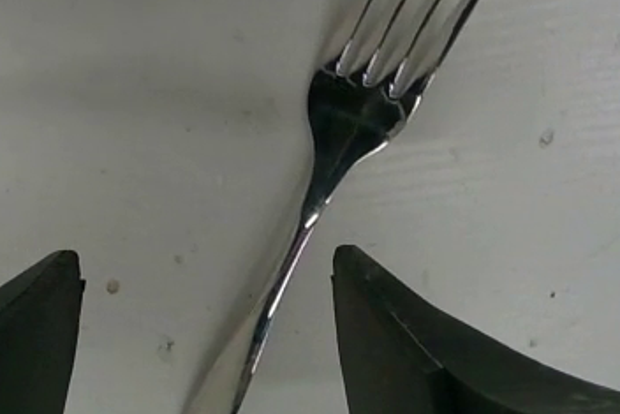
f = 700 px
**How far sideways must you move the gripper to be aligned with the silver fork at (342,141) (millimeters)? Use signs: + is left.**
-34

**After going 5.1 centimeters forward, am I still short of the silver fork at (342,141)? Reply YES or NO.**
NO

